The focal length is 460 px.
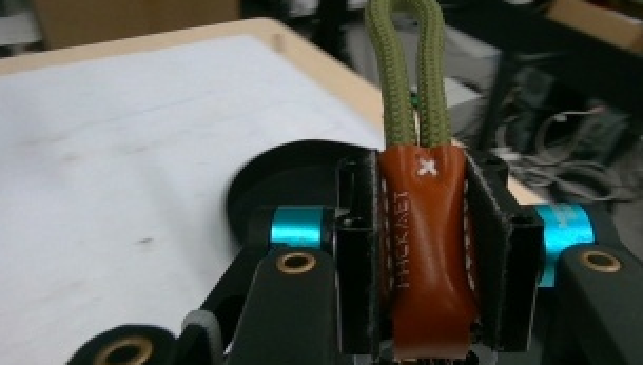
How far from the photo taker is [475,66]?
223.5 centimetres

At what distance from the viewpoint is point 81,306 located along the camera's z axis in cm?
29.9

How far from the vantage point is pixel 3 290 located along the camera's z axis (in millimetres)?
307

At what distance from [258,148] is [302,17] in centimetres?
193.3

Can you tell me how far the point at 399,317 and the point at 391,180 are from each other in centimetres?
2.7

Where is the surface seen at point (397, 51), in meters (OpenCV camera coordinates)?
(0.018, -0.030, 0.105)

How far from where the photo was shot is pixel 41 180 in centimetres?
38.9

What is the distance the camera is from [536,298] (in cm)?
7.4

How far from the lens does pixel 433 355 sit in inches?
3.27

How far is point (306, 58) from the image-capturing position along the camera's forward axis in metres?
0.639

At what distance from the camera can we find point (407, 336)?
82mm

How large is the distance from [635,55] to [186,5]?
2.101 m

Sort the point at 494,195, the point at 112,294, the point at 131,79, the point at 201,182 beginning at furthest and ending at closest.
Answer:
the point at 131,79 → the point at 201,182 → the point at 112,294 → the point at 494,195

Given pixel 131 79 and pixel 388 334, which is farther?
pixel 131 79

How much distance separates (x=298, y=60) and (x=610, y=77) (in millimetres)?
486

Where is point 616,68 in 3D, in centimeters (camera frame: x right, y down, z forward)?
(12.8, -4.9, 18.4)

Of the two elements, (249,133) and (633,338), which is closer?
(633,338)

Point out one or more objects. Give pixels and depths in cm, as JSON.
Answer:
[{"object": "key fob", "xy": [429, 237], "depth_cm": 8.3}]
